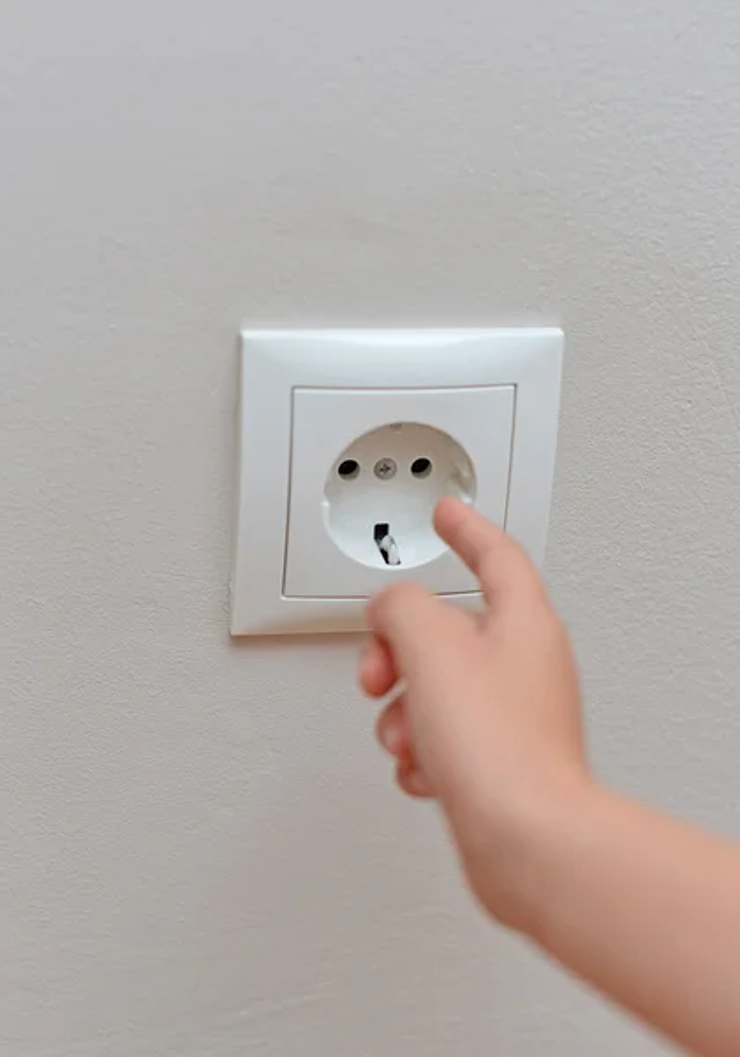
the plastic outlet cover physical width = 82 mm
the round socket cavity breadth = 39 mm
